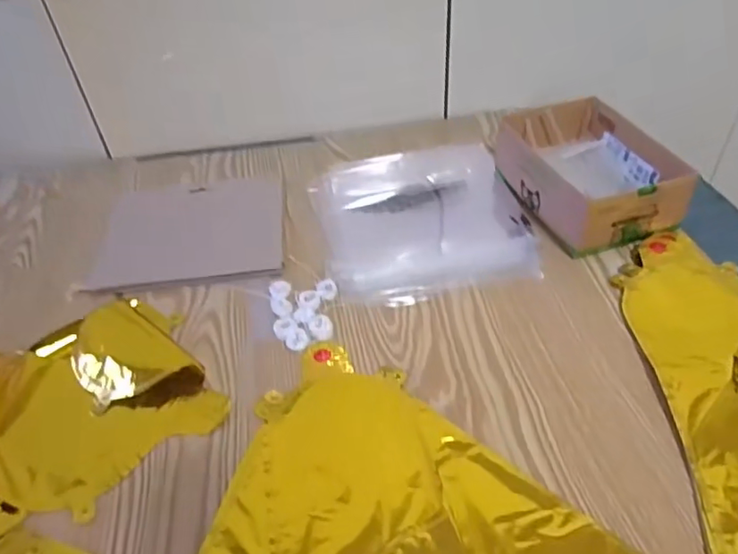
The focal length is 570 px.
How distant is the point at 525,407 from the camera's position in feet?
1.461

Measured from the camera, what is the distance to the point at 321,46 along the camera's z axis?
71.8 cm

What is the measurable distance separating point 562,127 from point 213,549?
571mm

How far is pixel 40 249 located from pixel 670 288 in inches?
25.59

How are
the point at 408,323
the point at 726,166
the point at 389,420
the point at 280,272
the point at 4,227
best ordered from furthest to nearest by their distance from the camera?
the point at 726,166 → the point at 4,227 → the point at 280,272 → the point at 408,323 → the point at 389,420

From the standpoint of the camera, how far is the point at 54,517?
1.292 feet

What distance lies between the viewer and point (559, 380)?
1.513ft

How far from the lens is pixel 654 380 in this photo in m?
0.446

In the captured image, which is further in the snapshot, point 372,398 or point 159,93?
point 159,93

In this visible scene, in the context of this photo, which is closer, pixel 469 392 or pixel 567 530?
pixel 567 530

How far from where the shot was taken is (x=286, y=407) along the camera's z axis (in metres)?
0.449

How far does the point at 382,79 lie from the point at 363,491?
1.798 ft

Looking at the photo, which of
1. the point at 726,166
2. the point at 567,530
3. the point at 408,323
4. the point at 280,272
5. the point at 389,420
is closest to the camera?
the point at 567,530

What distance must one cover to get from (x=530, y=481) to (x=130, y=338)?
35.6 cm

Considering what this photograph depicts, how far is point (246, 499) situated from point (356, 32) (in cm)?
57.1

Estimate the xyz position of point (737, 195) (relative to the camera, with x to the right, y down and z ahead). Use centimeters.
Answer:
(86.7, -19.2, 133.2)

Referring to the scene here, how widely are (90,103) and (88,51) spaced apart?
0.065 m

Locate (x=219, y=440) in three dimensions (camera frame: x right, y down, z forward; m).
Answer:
(-0.116, 0.126, 0.438)

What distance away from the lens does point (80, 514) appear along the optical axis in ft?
1.305

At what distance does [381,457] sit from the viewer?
41.5 cm

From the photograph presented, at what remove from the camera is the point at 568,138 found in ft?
2.215

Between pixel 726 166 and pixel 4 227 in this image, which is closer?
pixel 4 227

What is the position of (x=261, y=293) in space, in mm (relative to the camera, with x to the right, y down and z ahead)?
(-105, 16, 552)
